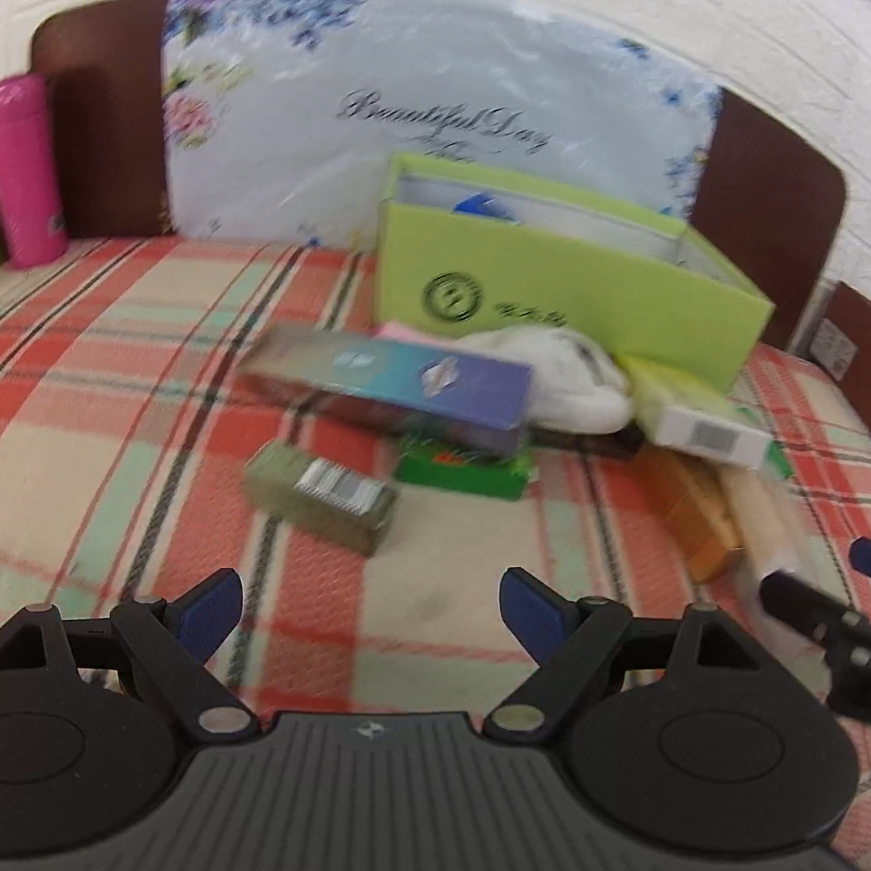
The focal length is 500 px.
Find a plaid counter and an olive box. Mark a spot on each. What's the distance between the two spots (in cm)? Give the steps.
Plaid counter: pixel (41, 509), depth ≈ 19.3 cm
Olive box: pixel (320, 489), depth ≈ 19.6 cm
Offset in the image plane ≈ 13.3 cm
Depth offset = 19.6 − 19.3 = 0.3 cm
Total distance = √(offset in the image plane² + depth offset²) = √(13.3² + 0.3²) = 13.3 cm
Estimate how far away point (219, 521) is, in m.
0.205
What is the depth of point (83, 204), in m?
0.398
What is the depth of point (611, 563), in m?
0.207
